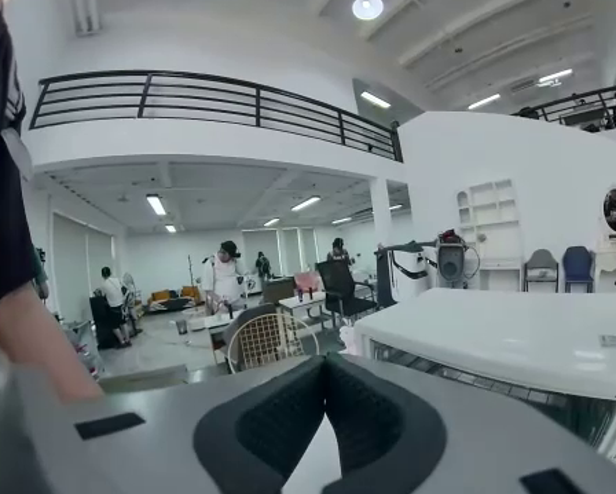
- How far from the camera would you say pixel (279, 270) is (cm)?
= 602
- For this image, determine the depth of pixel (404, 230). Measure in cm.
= 485
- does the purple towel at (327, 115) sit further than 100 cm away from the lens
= no purple towel visible
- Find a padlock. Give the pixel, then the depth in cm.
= can't see any padlock
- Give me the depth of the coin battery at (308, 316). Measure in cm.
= not visible
